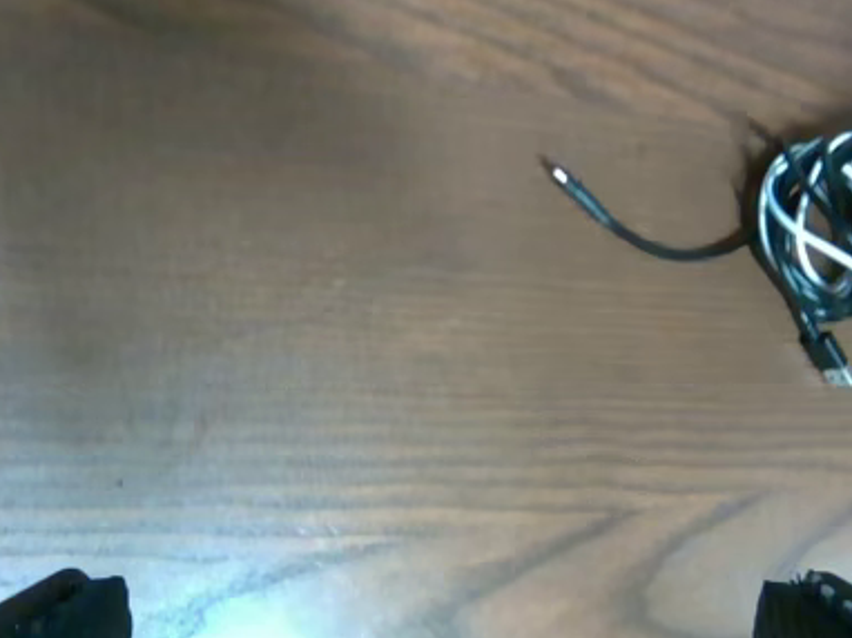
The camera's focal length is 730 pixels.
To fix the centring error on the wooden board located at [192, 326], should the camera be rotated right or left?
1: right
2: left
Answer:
2
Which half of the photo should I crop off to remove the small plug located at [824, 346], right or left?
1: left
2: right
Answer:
2
